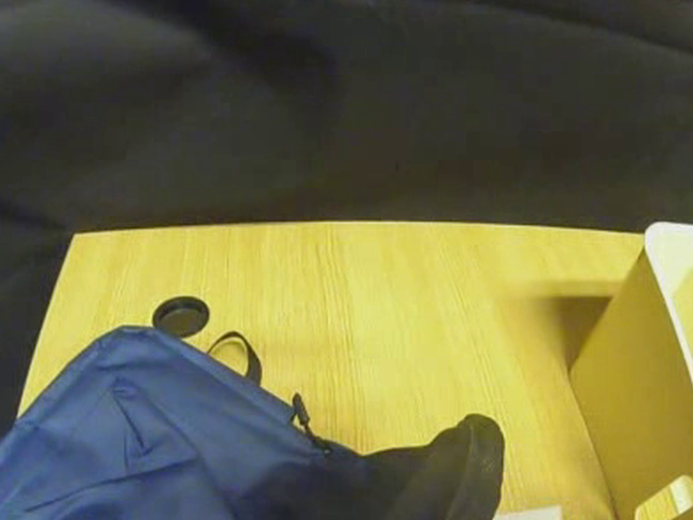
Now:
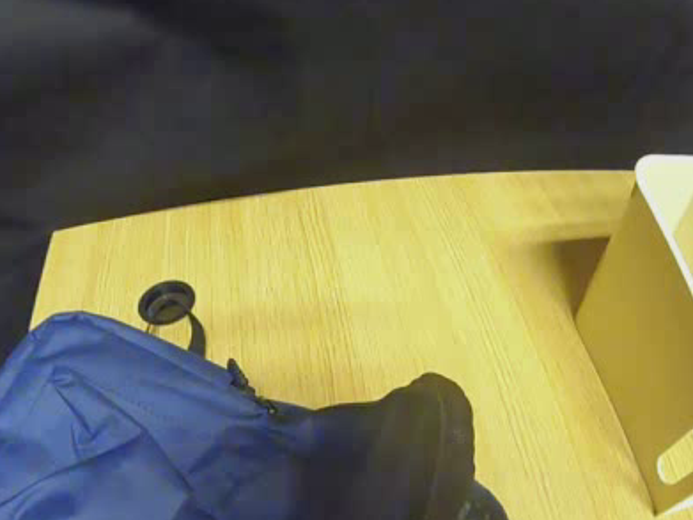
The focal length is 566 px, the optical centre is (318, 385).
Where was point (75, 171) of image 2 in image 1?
[109, 178]
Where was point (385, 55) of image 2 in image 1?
[424, 103]
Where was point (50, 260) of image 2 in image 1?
[69, 261]
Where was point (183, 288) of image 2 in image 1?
[198, 305]
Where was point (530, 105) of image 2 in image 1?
[551, 163]
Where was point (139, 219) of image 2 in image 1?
[160, 232]
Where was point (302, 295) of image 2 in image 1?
[312, 324]
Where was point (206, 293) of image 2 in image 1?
[220, 312]
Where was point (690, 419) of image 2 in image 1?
[670, 473]
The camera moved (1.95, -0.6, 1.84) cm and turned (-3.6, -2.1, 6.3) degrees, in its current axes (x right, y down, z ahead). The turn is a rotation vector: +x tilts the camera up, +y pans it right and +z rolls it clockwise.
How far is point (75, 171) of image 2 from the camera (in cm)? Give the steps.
In image 1: (109, 178)
Lens distortion: too large to triangulate
Depth ≈ 47.2 cm
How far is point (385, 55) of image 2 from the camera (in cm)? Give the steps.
In image 1: (424, 103)
Lens distortion: too large to triangulate
Depth ≈ 38.9 cm
